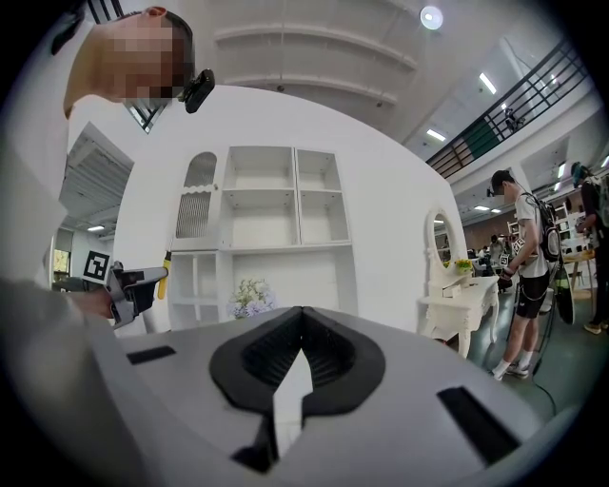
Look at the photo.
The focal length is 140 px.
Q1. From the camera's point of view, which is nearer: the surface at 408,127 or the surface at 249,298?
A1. The surface at 249,298 is closer to the camera.

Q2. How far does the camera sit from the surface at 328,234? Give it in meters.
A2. Close to 1.025 meters.

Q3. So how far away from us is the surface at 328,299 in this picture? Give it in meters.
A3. The camera is 0.942 meters from the surface at 328,299.

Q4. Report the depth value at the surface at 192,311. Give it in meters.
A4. The surface at 192,311 sits about 0.714 meters away.

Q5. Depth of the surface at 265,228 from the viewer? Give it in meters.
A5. I'd estimate 0.937 meters.

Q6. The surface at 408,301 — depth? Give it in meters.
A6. Looks like 1.009 meters.

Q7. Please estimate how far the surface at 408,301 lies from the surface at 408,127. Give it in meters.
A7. It's about 5.284 meters.

